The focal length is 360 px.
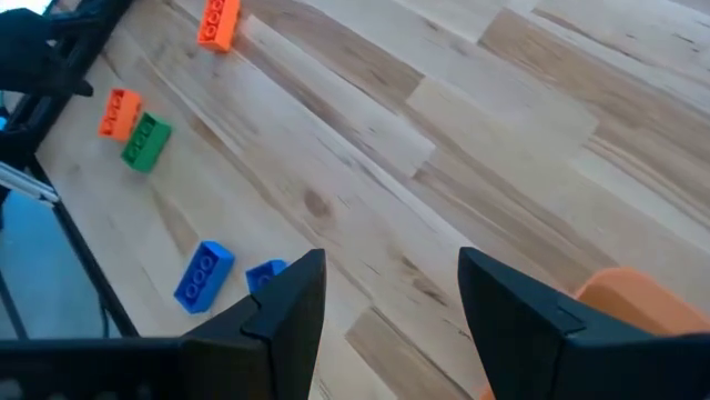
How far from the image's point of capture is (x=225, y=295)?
14.23 inches

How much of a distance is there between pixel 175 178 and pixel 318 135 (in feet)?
0.629

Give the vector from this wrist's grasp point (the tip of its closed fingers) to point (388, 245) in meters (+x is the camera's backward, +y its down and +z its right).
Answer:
(-0.196, 0.018, 0.013)

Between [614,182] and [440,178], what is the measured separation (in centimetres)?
12.1

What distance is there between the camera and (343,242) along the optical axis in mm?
321

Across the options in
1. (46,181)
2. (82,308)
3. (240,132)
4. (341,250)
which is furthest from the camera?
(46,181)

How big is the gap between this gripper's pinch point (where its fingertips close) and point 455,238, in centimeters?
18.8

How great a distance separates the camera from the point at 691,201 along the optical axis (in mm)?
234

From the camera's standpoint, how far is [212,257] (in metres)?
0.352

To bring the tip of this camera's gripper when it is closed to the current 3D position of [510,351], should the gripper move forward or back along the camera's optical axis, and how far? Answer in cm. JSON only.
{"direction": "back", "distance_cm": 3.4}

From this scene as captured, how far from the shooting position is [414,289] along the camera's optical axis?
0.955 feet

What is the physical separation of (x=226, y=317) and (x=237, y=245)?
1.042ft

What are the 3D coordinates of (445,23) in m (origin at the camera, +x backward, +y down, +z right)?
(-0.320, -0.158, 0.075)

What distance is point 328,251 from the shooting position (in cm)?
32.6

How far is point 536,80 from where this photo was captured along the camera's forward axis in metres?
0.282

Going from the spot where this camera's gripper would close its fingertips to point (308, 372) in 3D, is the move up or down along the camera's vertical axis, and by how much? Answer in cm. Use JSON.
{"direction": "down", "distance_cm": 2.3}

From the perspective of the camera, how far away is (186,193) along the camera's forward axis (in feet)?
1.337

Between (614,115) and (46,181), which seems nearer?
(614,115)

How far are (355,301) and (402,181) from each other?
11.0 cm

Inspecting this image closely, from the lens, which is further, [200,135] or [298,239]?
[200,135]

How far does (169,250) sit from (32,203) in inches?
11.44

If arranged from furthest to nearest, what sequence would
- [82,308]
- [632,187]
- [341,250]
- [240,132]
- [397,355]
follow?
[82,308]
[240,132]
[341,250]
[397,355]
[632,187]

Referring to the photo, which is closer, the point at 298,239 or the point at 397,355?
the point at 397,355

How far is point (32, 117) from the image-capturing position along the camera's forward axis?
53.5cm

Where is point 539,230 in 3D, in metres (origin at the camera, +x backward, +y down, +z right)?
(-0.264, 0.021, 0.131)

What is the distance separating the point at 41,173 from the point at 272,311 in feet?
2.141

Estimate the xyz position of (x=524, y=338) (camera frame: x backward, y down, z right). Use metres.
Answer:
(-0.070, 0.027, 0.032)
